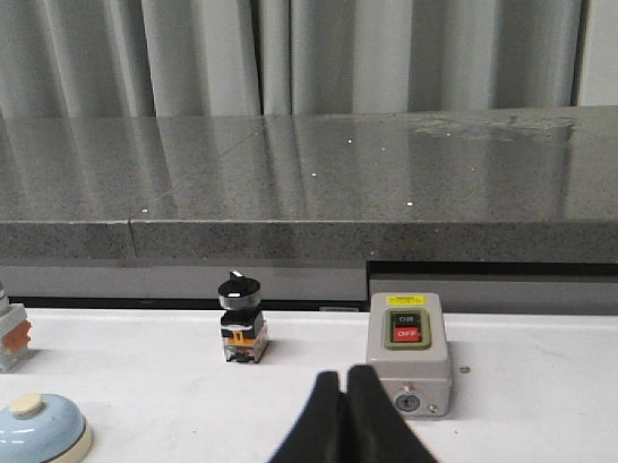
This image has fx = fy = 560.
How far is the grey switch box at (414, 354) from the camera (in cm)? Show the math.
Real size ≈ 5.5 cm
Opposite edges: (367, 354), (447, 354)
Size in pixels = 447 - 367 = 80 px
Distance = focal length · real size / size in pixels = 560 · 5.5 / 80 = 38.5 cm
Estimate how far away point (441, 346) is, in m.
0.389
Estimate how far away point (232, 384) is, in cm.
44.2
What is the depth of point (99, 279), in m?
0.565
